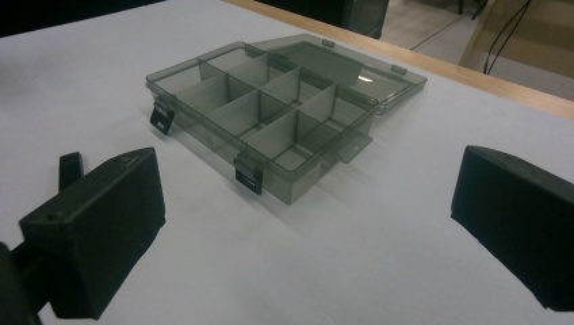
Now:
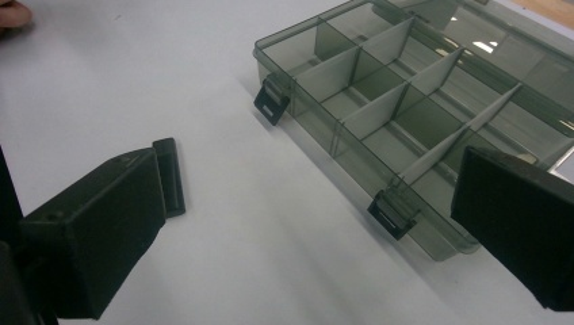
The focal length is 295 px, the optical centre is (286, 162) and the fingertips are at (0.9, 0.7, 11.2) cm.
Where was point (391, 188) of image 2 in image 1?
[242, 152]
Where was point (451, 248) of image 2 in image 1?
[288, 186]
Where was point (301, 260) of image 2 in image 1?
[183, 221]
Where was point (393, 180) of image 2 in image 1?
[242, 147]
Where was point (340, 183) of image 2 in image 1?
[218, 167]
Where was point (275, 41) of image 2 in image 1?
[164, 76]
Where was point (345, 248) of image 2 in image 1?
[219, 207]
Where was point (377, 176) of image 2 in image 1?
[233, 148]
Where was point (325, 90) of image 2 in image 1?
[206, 106]
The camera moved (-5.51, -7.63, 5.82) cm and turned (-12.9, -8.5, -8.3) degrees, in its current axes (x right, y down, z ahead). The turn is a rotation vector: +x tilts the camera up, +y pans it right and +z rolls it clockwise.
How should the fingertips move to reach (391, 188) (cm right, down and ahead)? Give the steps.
Match in image 1: (242, 152)
Lens distortion: small
Corrected for the turn = (242, 152) rotated by (12.9, 8.5, 8.3) degrees = (292, 81)
Disparity in y = 81 - 188 = -107 px
Pixels from centre = 81 - 162 = -81 px
Depth = (focal length × move down - pixels from centre × move ahead) / disparity = (295 × (-7.63) - (-81) × 5.82) / (-107) = (-2250.85 - (-471.42)) / (-107) = -1779.43 / (-107) = 16.6 cm
Right of the camera = (x - centre x) × depth / focal length = (391 - 286) × 16.6 / 295 = 5.9 cm
Down from the camera = (y - centre y) × depth / focal length = (188 - 162) × 16.6 / 295 = 1.5 cm
Offset = (right, down, depth) - fingertips = (5.9, 1.5, 16.6) - (0.9, 0.7, 11.2) = (5.0, 0.8, 5.4) cm
Would the fingertips close on that exact spot? no
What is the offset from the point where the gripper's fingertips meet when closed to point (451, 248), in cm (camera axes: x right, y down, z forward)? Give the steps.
Match in image 1: (288, 186)
Lens distortion: small
Corrected for the turn = (288, 186) rotated by (12.9, 8.5, 8.3) degrees = (334, 123)
Disparity in y = 123 - 248 = -125 px
Pixels from centre = 123 - 162 = -39 px
Depth = (focal length × move down - pixels from centre × move ahead) / disparity = (295 × (-7.63) - (-39) × 5.82) / (-125) = (-2250.85 - (-226.98)) / (-125) = -2023.87 / (-125) = 16.2 cm
Right of the camera = (x - centre x) × depth / focal length = (451 - 286) × 16.2 / 295 = 9.1 cm
Down from the camera = (y - centre y) × depth / focal length = (248 - 162) × 16.2 / 295 = 4.7 cm
Offset = (right, down, depth) - fingertips = (9.1, 4.7, 16.2) - (0.9, 0.7, 11.2) = (8.2, 4.0, 5.0) cm
Would the fingertips close on that exact spot? no
